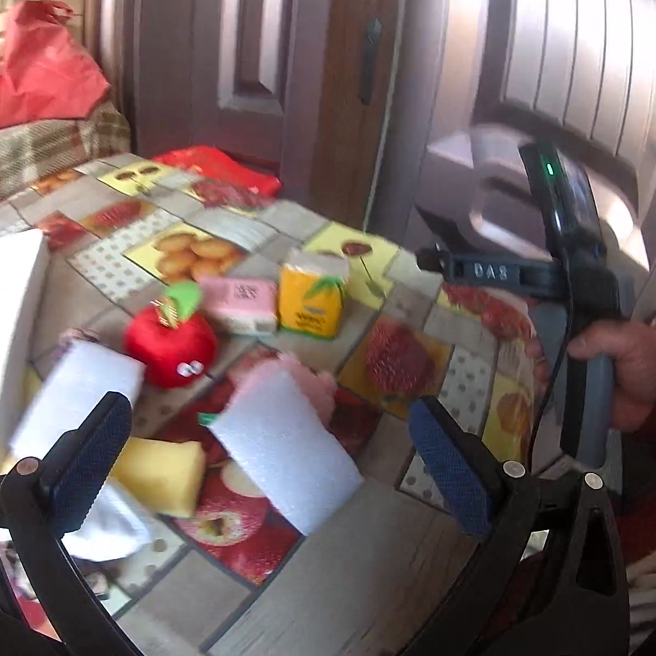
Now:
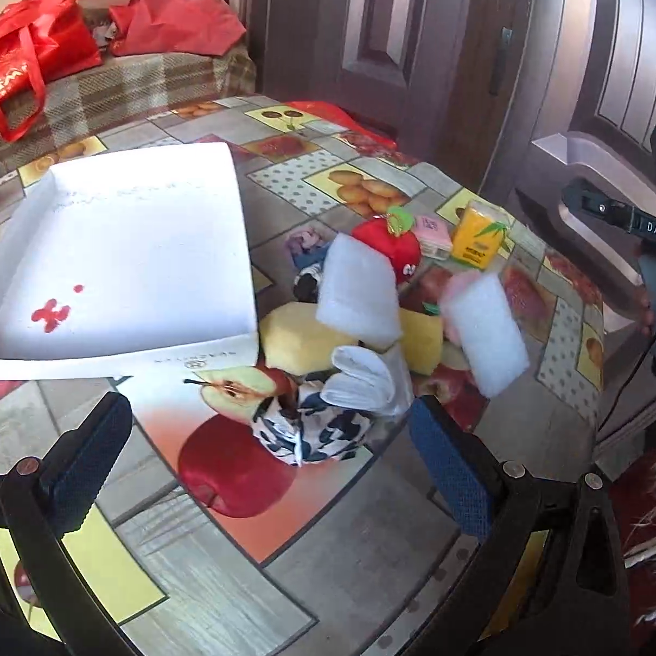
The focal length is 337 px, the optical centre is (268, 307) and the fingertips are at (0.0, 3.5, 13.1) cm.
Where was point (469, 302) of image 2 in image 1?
[242, 414]
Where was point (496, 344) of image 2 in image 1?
[284, 469]
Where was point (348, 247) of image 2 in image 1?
[78, 362]
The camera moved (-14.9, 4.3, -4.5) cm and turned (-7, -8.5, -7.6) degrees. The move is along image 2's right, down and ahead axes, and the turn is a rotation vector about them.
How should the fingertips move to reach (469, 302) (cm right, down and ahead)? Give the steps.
In image 1: (242, 414)
Lens distortion: too large to triangulate
Estimated depth ≈ 21.9 cm
Right of the camera ≈ 15.0 cm
Down from the camera ≈ -0.4 cm
Offset = (right, down, depth) - fingertips = (15.0, -0.4, 21.9) - (0.0, 3.5, 13.1) = (15.0, -3.9, 8.8) cm
Is that point where the fingertips would close? no
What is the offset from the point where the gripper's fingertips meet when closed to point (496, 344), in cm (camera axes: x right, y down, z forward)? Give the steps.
In image 1: (284, 469)
Lens distortion: too large to triangulate
Estimated depth ≈ 21.1 cm
Right of the camera ≈ 17.2 cm
Down from the camera ≈ 2.8 cm
Offset = (right, down, depth) - fingertips = (17.2, 2.8, 21.1) - (0.0, 3.5, 13.1) = (17.2, -0.7, 8.0) cm
Is that point where the fingertips would close? no
